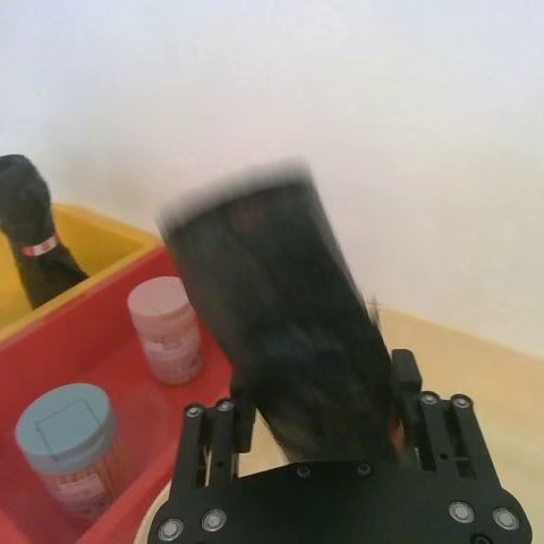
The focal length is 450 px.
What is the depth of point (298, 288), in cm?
14.1
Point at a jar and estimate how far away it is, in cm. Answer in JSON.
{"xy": [162, 312], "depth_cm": 33.0}
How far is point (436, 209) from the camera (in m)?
0.291
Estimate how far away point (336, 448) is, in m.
0.149
